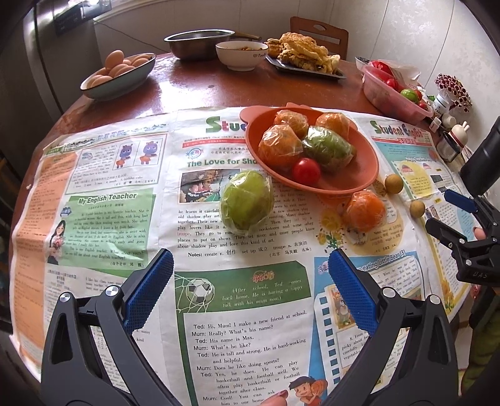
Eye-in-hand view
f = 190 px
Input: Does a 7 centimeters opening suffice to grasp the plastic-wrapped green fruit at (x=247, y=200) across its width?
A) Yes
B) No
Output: A
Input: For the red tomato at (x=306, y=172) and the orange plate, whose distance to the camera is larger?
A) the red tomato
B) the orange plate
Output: B
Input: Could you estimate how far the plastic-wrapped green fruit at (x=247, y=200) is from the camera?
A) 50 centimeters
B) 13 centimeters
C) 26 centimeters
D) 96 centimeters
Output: B
